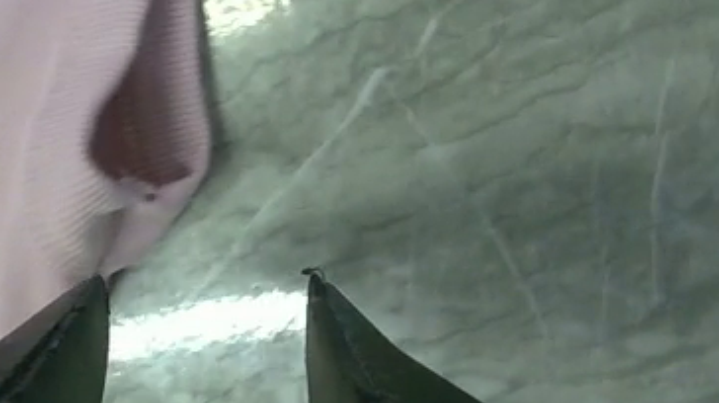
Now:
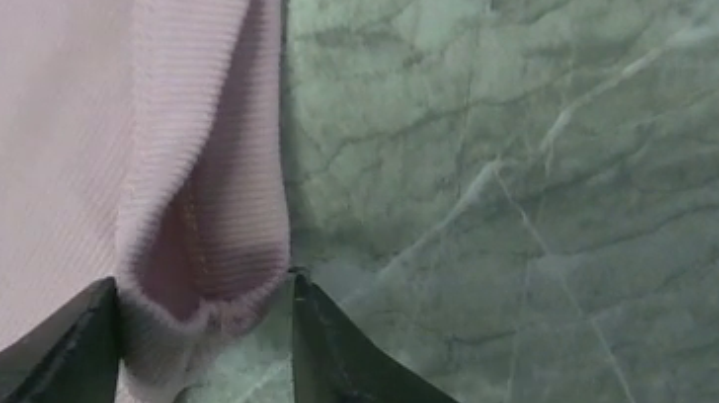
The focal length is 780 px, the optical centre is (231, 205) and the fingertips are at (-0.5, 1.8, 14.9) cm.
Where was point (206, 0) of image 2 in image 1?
out of view
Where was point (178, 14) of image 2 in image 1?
out of view
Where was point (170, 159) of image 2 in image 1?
[110, 83]
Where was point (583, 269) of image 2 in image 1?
[461, 154]
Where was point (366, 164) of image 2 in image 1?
[277, 81]
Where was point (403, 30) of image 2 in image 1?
out of view
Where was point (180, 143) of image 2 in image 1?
[115, 71]
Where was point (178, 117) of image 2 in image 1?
[112, 49]
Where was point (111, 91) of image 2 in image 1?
[58, 34]
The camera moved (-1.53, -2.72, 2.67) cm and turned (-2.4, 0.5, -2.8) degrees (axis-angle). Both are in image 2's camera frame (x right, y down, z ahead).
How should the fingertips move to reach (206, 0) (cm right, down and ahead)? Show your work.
In image 1: out of view, so can't triangulate
Estimated depth ≈ 14.1 cm
Right of the camera = (x − centre x) × depth / focal length = (206 − 231) × 14.1 / 780 = -0.5 cm
Down from the camera = (y − centre y) × depth / focal length = (0 − 205) × 14.1 / 780 = -3.7 cm
Offset = (right, down, depth) − fingertips = (-0.5, -3.7, 14.1) − (-0.5, 1.8, 14.9) = (0.0, -5.5, -0.8) cm
Is that point where the fingertips would close? no
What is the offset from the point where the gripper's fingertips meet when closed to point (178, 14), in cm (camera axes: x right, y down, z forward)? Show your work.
In image 1: out of view, so can't triangulate
Estimated depth ≈ 14.3 cm
Right of the camera = (x − centre x) × depth / focal length = (178 − 231) × 14.3 / 780 = -1.0 cm
Down from the camera = (y − centre y) × depth / focal length = (14 − 205) × 14.3 / 780 = -3.5 cm
Offset = (right, down, depth) − fingertips = (-1.0, -3.5, 14.3) − (-0.5, 1.8, 14.9) = (-0.5, -5.3, -0.6) cm
Is that point where the fingertips would close? no
